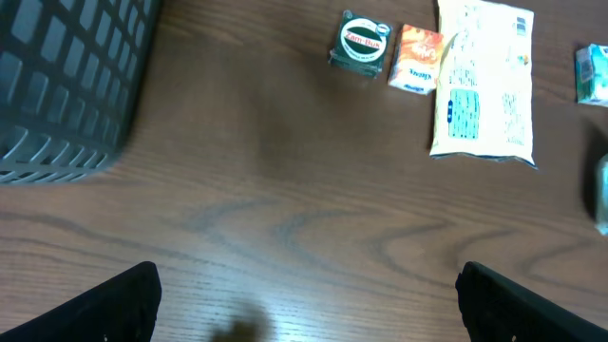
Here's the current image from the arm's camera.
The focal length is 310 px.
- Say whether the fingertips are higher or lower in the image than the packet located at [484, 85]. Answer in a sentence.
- In the image, the fingertips appear lower than the packet located at [484, 85].
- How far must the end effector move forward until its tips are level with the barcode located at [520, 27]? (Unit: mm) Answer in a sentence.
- The forward offset of the barcode located at [520, 27] from the gripper's fingertips along the approach axis is 347 millimetres.
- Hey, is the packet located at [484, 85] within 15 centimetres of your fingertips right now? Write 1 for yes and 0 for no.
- 0
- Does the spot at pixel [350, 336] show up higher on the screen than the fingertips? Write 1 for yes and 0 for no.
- 0.
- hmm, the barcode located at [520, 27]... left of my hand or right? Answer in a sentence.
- Aligning the TCP with the barcode located at [520, 27] requires a shift to the right.
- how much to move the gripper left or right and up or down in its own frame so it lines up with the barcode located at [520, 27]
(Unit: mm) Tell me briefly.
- Shift 264 millimetres right and 67 millimetres up.
